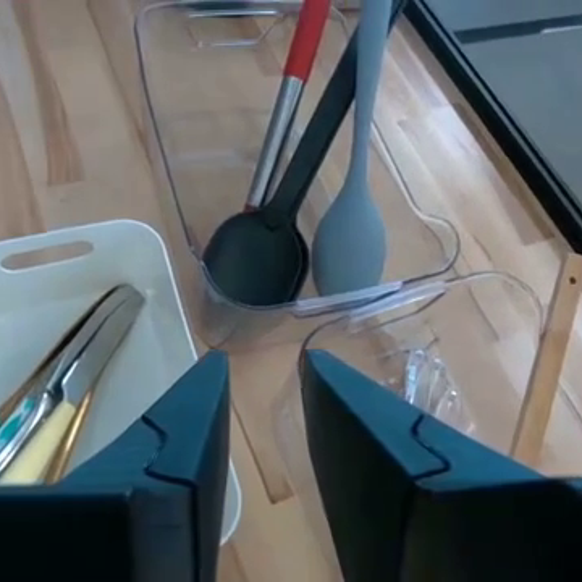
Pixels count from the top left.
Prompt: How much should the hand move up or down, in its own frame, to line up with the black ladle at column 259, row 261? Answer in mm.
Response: down: 60 millimeters

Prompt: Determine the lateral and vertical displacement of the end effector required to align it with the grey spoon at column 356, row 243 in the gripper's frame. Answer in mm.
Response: right: 86 millimeters / down: 52 millimeters

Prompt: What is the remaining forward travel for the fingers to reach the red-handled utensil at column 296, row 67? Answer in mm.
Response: about 338 millimeters

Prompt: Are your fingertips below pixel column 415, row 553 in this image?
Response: no

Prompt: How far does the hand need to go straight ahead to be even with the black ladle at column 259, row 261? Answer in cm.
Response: about 26.7 centimeters

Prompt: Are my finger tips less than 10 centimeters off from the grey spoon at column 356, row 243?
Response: no

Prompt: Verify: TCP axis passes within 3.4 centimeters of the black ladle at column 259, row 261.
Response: no

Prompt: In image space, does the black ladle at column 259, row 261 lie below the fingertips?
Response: no

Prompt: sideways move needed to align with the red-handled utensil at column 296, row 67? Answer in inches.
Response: right: 1.7 inches

